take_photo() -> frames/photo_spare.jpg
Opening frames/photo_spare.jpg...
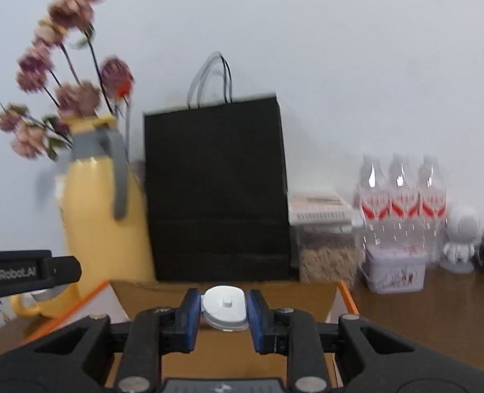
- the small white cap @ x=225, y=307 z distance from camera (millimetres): 127
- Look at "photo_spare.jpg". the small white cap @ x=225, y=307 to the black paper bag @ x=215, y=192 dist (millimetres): 388
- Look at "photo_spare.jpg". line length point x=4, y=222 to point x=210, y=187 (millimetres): 796
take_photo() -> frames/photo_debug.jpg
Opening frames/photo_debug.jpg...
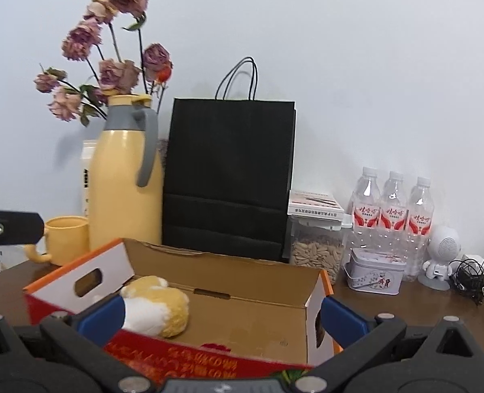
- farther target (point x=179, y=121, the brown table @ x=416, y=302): point x=179, y=121
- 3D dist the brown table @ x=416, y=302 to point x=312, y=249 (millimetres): 231
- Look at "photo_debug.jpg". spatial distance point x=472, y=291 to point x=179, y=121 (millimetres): 728
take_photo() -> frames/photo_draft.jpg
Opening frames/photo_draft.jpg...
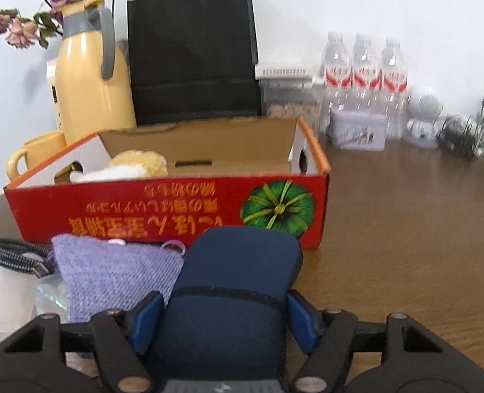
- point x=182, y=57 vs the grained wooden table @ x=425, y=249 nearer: grained wooden table @ x=425, y=249
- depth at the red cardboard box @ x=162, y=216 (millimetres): 247
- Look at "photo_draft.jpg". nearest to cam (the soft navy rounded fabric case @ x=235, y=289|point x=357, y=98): soft navy rounded fabric case @ x=235, y=289
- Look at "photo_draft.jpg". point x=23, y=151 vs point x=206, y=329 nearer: point x=206, y=329
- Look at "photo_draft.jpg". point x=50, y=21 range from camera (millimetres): 499
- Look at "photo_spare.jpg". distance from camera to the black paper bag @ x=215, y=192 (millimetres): 510
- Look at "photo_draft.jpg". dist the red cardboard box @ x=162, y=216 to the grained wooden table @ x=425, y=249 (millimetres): 242
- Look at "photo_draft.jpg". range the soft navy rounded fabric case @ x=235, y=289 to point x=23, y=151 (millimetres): 522
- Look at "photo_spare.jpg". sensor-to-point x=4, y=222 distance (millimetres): 783
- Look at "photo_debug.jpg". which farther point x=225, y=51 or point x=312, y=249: point x=225, y=51
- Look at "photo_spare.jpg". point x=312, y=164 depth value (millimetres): 577
